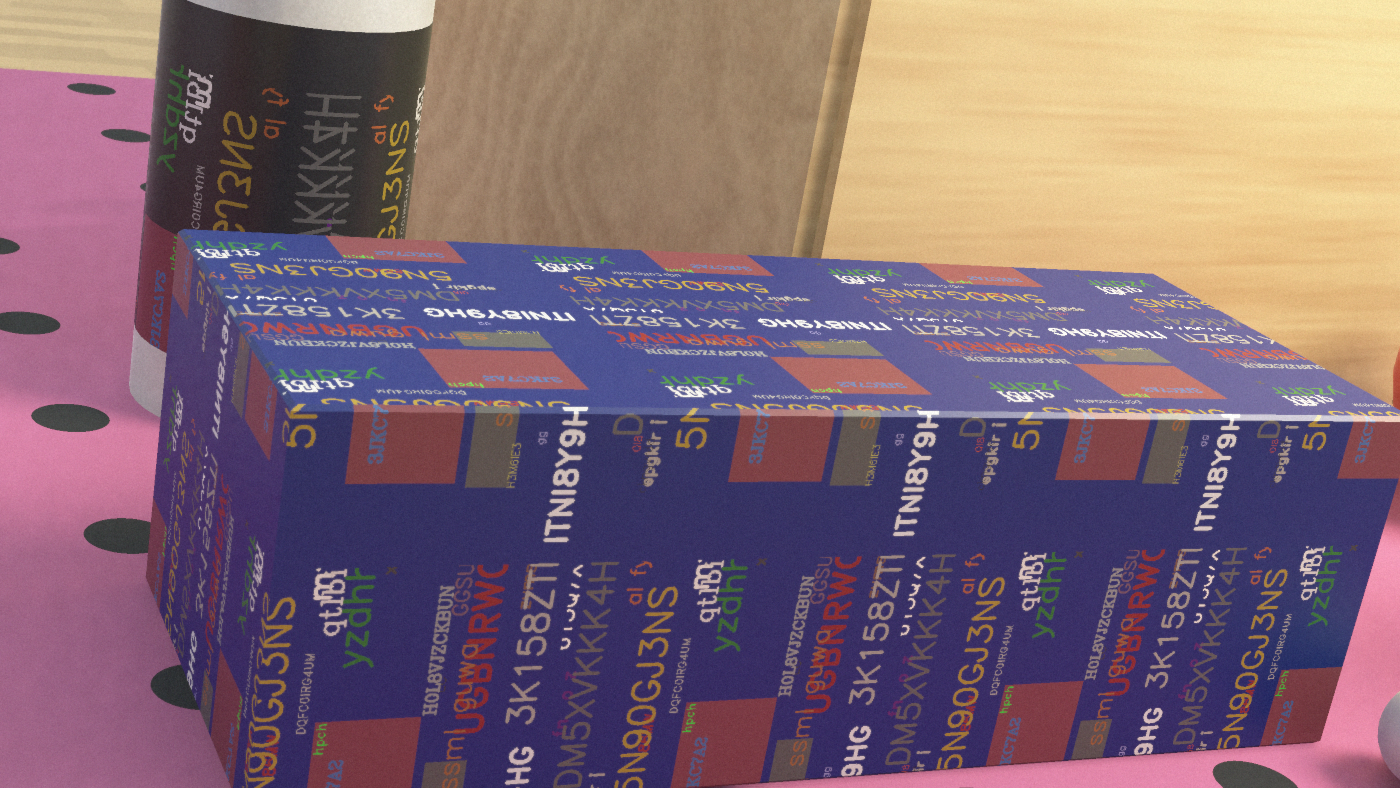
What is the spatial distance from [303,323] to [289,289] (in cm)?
1.6

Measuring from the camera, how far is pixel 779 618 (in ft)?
1.131

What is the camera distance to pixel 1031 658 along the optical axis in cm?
37.0

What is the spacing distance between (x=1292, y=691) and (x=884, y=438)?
112mm

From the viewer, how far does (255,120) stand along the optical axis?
0.436 m

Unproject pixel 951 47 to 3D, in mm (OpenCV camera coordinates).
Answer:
(55, -75, 464)

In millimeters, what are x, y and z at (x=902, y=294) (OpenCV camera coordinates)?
(38, -19, 405)

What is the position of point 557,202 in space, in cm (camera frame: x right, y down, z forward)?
(-3.7, -4.9, 54.7)

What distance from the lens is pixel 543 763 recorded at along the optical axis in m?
0.337

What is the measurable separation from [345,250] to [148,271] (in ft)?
0.346

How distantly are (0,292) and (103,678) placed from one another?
0.644 ft

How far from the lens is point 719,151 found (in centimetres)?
48.7

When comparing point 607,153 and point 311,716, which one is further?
point 607,153

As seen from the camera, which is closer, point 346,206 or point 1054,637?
point 1054,637

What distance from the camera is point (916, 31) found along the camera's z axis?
0.457 meters

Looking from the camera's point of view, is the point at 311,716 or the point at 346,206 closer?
the point at 311,716

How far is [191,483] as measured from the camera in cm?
35.4

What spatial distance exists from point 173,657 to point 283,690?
0.190ft

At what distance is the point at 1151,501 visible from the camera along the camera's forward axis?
1.206ft

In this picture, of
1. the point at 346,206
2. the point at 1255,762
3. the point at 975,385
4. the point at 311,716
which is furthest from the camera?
the point at 346,206

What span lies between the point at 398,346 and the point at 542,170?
230 mm

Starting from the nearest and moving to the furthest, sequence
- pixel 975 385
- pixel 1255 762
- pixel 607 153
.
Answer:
pixel 975 385, pixel 1255 762, pixel 607 153

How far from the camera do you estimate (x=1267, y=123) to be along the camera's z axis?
529 millimetres
